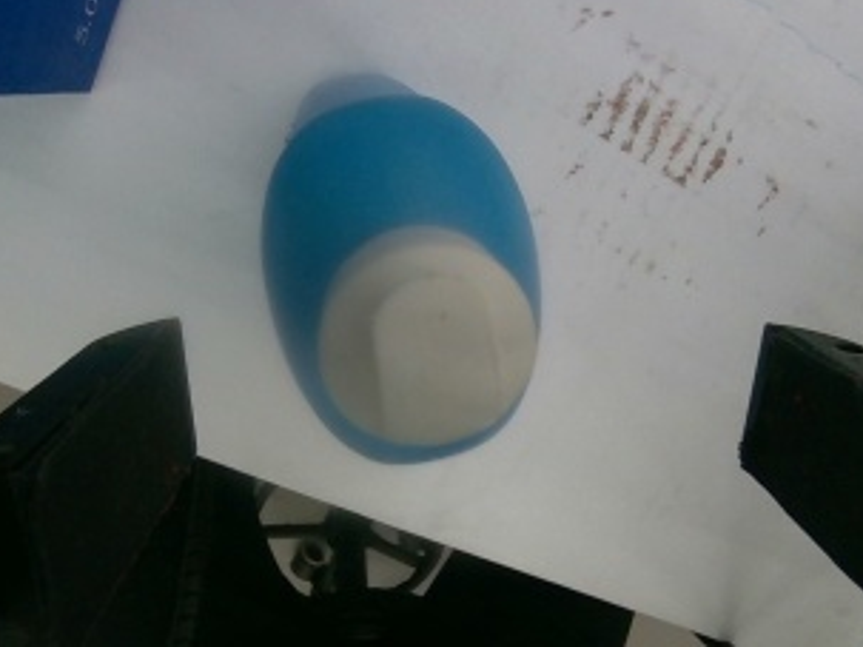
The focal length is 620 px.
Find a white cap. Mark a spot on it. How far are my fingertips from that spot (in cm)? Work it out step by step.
Where the fingertips would meet: pixel (458, 347), depth ≈ 11.4 cm
White cap: pixel (428, 323), depth ≈ 7.9 cm
Ahead = object depth − fingertip depth = 7.9 − 11.4 = -3.5 cm
Right of the fingertips ≈ -0.7 cm
Down from the fingertips ≈ -0.5 cm
Straight-line distance = √(ahead² + right² + down²) = √((-3.5)² + (-0.7)² + (-0.5)²) = 3.6 cm
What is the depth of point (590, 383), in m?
0.318
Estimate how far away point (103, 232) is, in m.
0.261
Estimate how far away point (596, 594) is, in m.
0.363
